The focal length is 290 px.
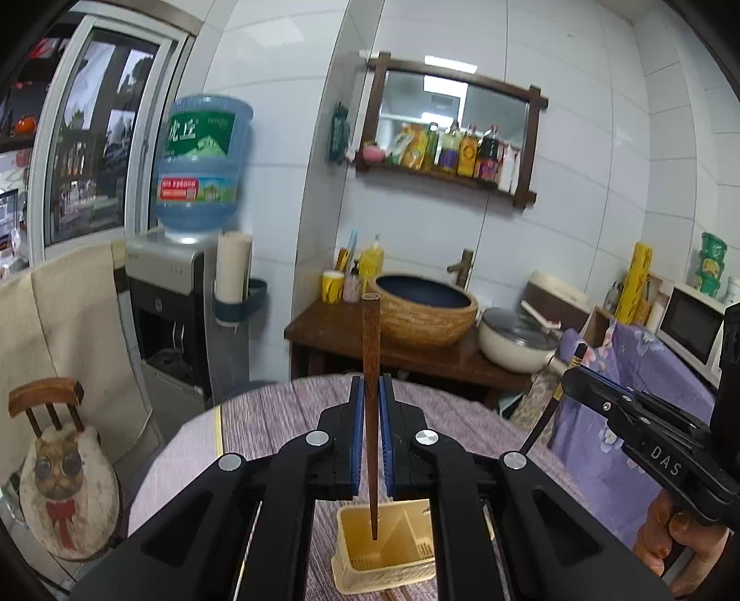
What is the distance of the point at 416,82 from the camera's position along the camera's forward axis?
2.919 ft

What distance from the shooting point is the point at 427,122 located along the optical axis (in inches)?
37.32

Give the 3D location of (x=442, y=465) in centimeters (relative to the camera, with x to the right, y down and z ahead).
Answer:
(1.8, 4.0, 6.4)

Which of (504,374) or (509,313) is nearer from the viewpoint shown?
(504,374)

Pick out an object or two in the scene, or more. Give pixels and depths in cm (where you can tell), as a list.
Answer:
- chair [56,439]
- pot [518,342]: 73.2 cm
- water dispenser [171,296]
- brown wooden chopstick [370,352]
- cream utensil basket [352,555]
- woven basin [423,315]: 78.0 cm

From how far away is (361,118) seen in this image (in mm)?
968

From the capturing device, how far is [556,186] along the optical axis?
3.079ft

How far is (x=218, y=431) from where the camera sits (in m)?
0.414

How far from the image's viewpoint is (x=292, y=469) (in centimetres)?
6.2

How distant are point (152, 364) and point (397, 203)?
1.093m

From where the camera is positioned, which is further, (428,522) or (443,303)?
(443,303)

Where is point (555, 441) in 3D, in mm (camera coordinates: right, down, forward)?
(585, 415, 692)

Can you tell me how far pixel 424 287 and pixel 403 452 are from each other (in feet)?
3.373

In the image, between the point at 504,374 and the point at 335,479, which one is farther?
the point at 504,374

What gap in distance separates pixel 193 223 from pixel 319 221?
435mm

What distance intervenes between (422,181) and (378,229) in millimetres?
271

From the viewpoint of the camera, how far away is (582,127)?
80.2cm

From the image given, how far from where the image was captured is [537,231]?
3.361 feet
